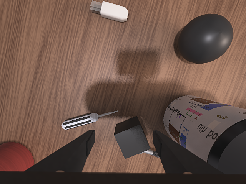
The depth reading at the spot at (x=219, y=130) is 91 millimetres.
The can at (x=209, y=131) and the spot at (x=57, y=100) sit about 196 millimetres from each other.
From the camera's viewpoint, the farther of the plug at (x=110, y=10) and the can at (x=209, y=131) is the plug.
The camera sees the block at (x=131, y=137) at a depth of 161 millimetres.
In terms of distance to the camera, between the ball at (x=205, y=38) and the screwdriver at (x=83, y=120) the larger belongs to the screwdriver.
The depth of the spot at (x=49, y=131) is 199 millimetres.
